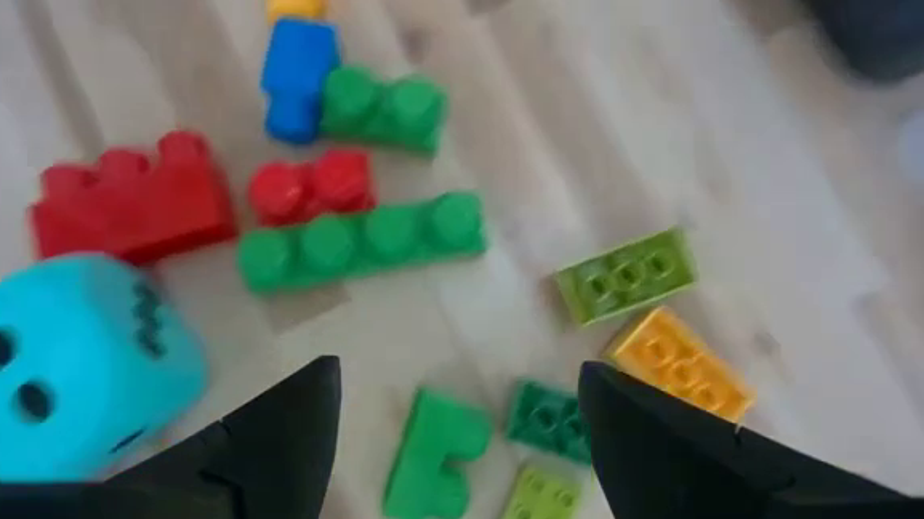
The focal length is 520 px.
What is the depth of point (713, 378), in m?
0.25
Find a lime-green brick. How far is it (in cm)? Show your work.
Pixel: (644, 271)
Opposite edges: (566, 302), (689, 253)
Size in pixels = sqrt((689 - 566)^2 + (302 - 253)^2) = 132 px
Real size ≈ 6.7 cm
Distance = focal length * real size / size in pixels = 520 * 6.7 / 132 = 26.4 cm
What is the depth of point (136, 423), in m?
0.22
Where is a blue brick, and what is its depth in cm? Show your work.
Pixel: (303, 56)
Opposite edges: (263, 72), (323, 87)
Size in pixels = sqrt((323 - 263)^2 + (87 - 72)^2) = 62 px
Real size ≈ 3.1 cm
Distance = focal length * real size / size in pixels = 520 * 3.1 / 62 = 26.0 cm
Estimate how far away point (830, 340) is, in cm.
27.3
